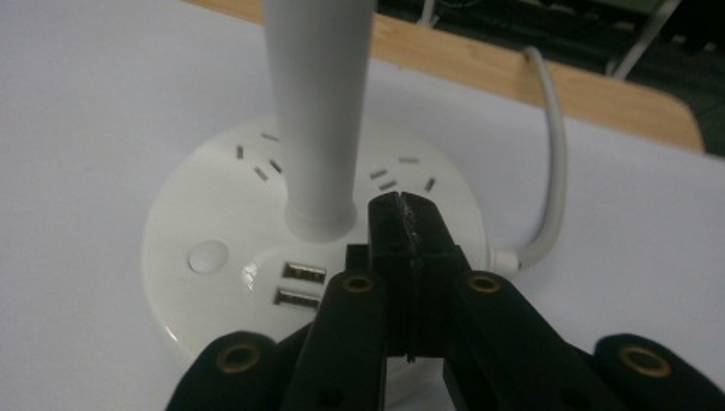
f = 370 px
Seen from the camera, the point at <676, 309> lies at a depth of 6 inches.
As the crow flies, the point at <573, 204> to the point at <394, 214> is 5 inches.
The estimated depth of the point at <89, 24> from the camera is 9 inches.
